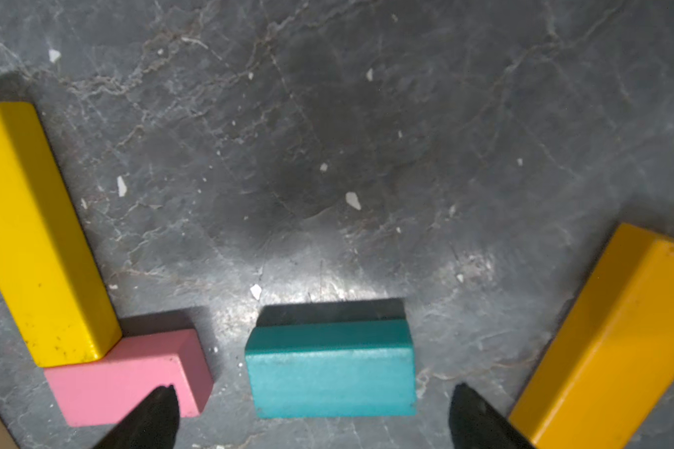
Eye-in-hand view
The physical length of the teal block at (x=334, y=368) comes to roughly 6 centimetres.
From the look of it, the teal block at (x=334, y=368) is 12 centimetres from the camera.
